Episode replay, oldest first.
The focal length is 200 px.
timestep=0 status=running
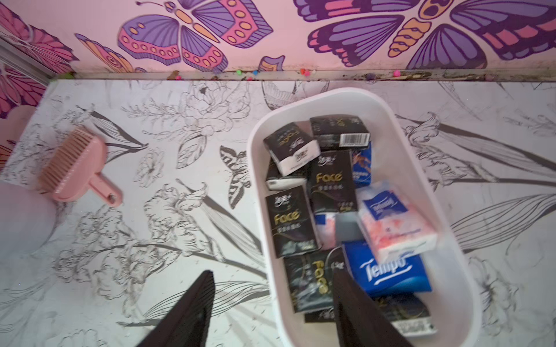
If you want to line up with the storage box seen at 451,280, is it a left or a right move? right
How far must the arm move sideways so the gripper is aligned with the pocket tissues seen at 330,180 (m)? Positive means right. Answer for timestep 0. 0.061
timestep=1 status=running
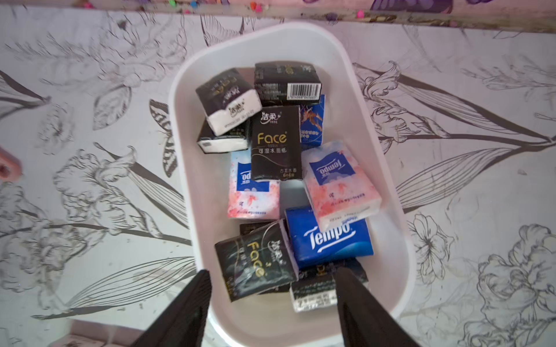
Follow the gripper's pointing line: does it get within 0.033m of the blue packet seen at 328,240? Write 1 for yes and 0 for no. 0
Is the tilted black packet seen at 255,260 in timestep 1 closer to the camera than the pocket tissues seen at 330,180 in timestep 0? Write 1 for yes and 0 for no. 1
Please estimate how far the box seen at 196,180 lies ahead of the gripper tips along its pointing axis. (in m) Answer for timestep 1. 0.090
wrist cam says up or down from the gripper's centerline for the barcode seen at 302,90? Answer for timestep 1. up
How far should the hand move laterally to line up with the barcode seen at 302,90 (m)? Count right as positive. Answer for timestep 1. 0.026
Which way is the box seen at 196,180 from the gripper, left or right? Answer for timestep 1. left
